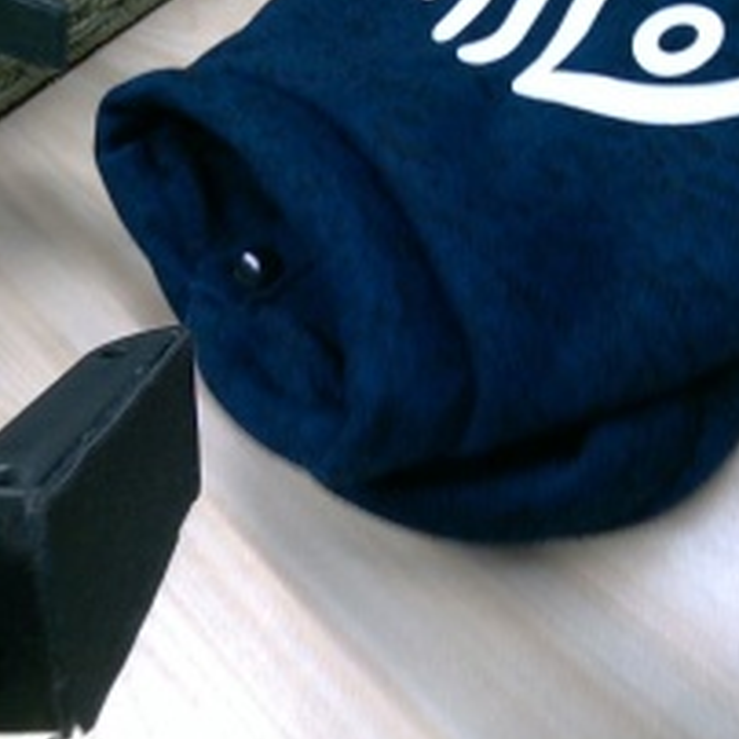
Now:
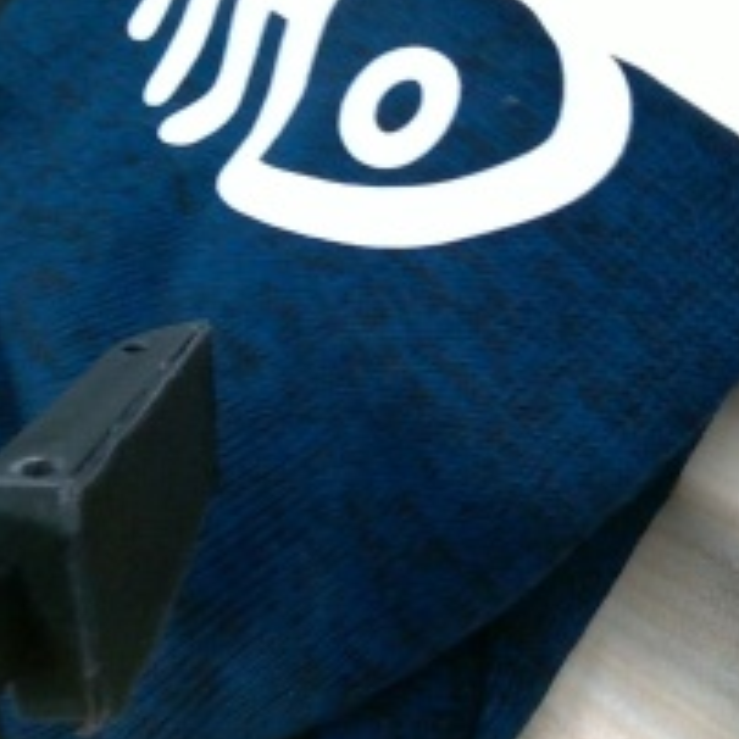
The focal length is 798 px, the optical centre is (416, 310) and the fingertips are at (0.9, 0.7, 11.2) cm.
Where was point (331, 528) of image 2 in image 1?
[624, 282]
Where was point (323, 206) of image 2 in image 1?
[615, 95]
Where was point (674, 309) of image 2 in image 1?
out of view
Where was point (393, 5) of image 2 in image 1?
out of view
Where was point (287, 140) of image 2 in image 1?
[576, 59]
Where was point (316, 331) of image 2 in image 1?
[608, 170]
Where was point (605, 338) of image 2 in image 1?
out of view
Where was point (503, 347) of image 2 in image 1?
out of view
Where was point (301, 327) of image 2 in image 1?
[596, 166]
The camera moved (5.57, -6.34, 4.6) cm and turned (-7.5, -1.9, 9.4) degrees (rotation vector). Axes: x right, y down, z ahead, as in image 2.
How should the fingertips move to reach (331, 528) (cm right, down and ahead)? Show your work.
In image 1: (624, 282)
Lens distortion: small
With the camera's turn undone = (624, 282) rotated by (7.5, 1.9, -9.4) degrees = (640, 139)
Parallax in y = 139 - 528 = -389 px
Pixels from centre = 139 - 310 = -171 px
Depth = (focal length · move down - pixels from centre · move ahead) / parallax = (798 · (-6.34) - (-171) · 4.6) / (-389) = (-5059.32 - (-786.6)) / (-389) = -4272.72 / (-389) = 11.0 cm
Right of the camera = (x - centre x) · depth / focal length = (331 - 416) · 11.0 / 798 = -1.2 cm
Down from the camera = (y - centre y) · depth / focal length = (528 - 310) · 11.0 / 798 = 3.0 cm
From the fingertips = (right, down, depth) - fingertips = (-1.2, 3.0, 11.0) - (0.9, 0.7, 11.2) = (-2.1, 2.3, -0.2) cm
Would closing now pinch that exact spot? no
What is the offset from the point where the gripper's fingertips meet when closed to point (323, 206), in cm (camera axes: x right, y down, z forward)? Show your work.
In image 1: (615, 95)
Lens distortion: small
With the camera's turn undone = (615, 95) rotated by (7.5, 1.9, -9.4) degrees = (605, -58)
Parallax in x = 605 - 323 = 282 px
Pixels from centre = 605 - 416 = 189 px
Depth = (focal length · move right - pixels from centre · move ahead) / parallax = (798 · 5.57 - 189 · 4.6) / 282 = (4444.86 - 869.4) / 282 = 3575.46 / 282 = 12.7 cm
Right of the camera = (x - centre x) · depth / focal length = (323 - 416) · 12.7 / 798 = -1.5 cm
Down from the camera = (y - centre y) · depth / focal length = (206 - 310) · 12.7 / 798 = -1.7 cm
From the fingertips = (right, down, depth) - fingertips = (-1.5, -1.7, 12.7) - (0.9, 0.7, 11.2) = (-2.4, -2.4, 1.5) cm
Would closing now pinch that exact spot? no
